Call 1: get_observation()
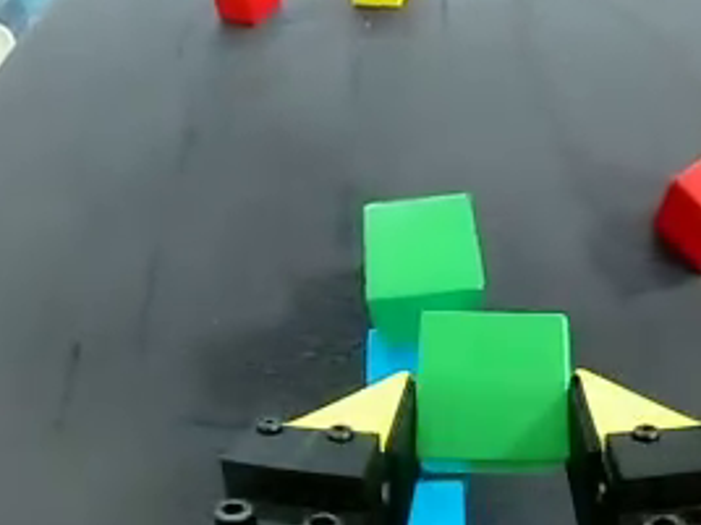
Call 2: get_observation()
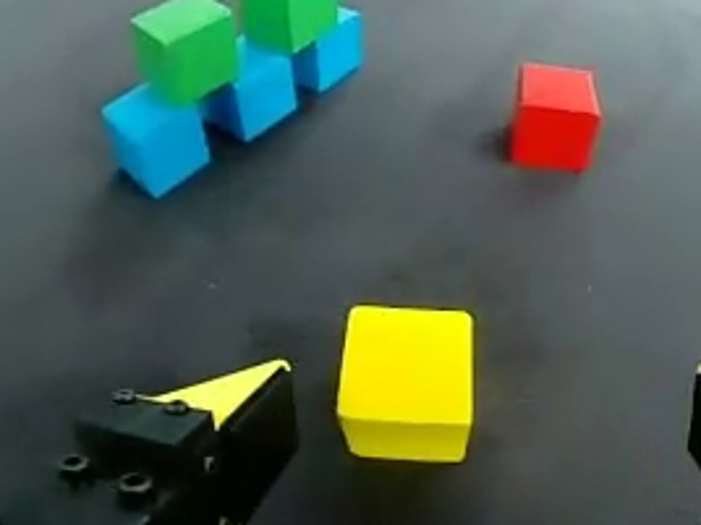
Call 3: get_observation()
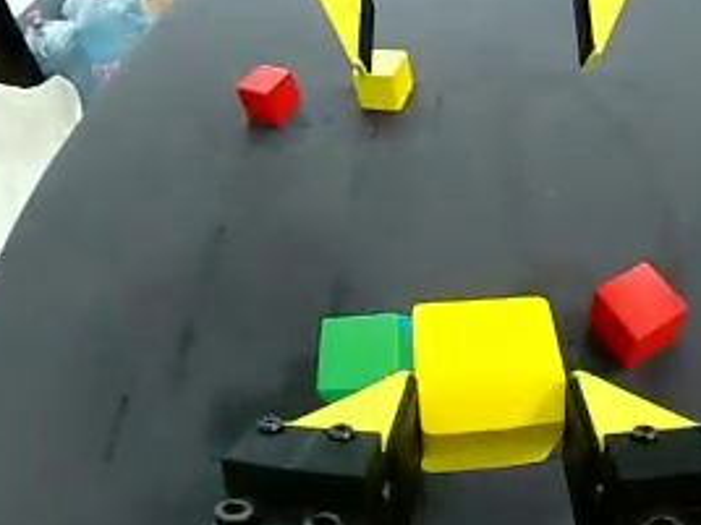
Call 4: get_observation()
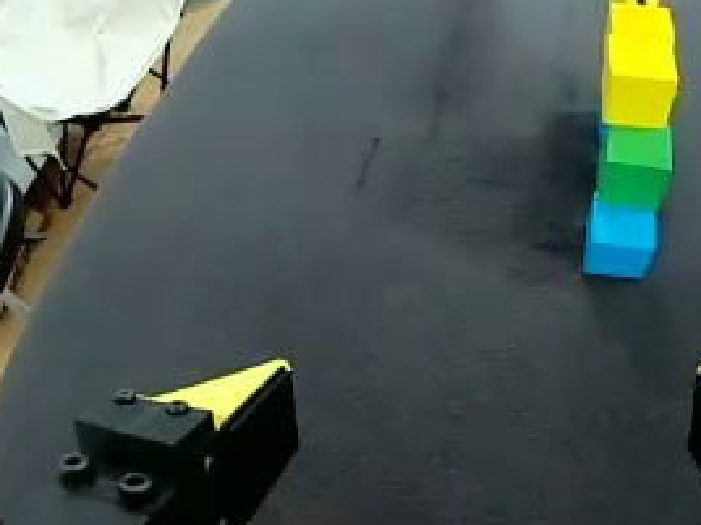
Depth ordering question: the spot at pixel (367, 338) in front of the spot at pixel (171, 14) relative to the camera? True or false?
True
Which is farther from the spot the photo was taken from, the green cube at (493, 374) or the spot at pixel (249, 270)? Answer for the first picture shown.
The spot at pixel (249, 270)
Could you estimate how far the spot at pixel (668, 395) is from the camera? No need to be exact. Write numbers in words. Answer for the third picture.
Twenty-one centimetres
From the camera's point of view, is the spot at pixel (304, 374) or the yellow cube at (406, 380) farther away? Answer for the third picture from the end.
The spot at pixel (304, 374)
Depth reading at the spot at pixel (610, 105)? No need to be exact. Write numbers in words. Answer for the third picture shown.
Thirty-two centimetres
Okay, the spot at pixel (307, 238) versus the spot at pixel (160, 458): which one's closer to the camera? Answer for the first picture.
The spot at pixel (160, 458)
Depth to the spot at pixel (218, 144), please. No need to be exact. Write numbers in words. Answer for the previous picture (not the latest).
Thirty-nine centimetres
